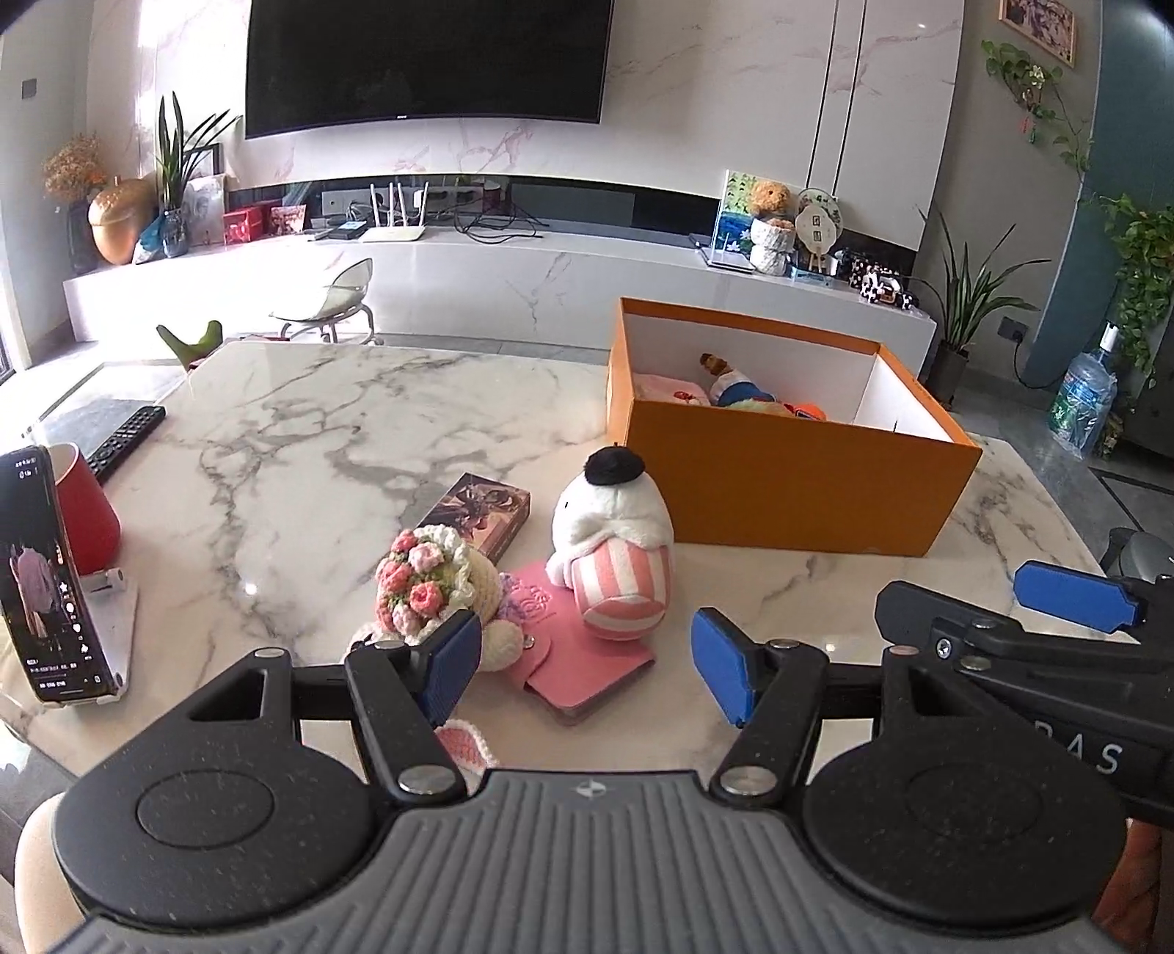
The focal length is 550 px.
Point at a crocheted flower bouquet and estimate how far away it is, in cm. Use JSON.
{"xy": [433, 580], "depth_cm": 25.0}
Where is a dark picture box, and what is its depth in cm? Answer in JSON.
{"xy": [489, 514], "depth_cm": 38.1}
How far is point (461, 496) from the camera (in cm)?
39.4
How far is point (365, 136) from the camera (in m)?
1.433
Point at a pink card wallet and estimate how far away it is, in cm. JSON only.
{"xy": [588, 668], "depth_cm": 29.3}
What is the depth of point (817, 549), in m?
0.419
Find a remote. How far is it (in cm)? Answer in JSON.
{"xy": [125, 440], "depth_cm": 41.9}
